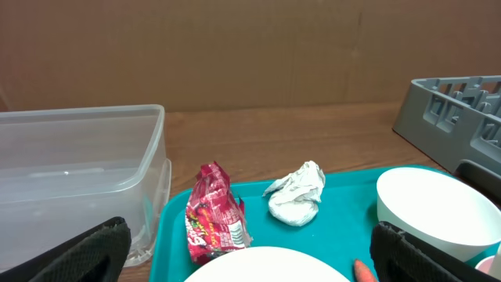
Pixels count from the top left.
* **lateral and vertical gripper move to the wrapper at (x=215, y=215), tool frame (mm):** 40 left and 131 down
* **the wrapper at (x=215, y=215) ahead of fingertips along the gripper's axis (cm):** 15.2
